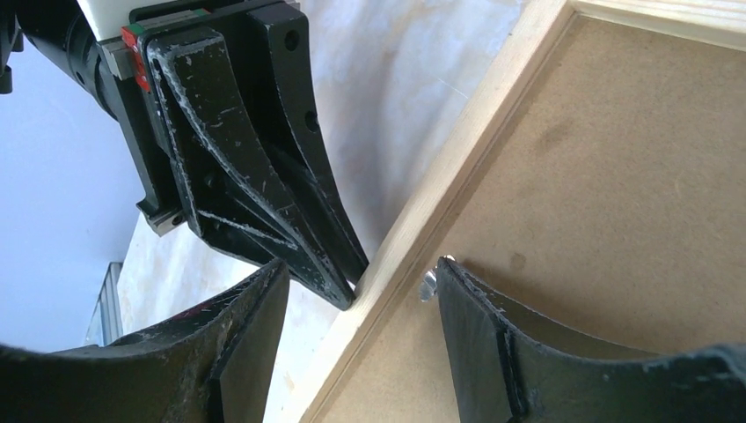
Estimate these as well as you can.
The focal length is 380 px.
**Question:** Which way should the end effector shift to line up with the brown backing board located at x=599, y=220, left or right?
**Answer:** right

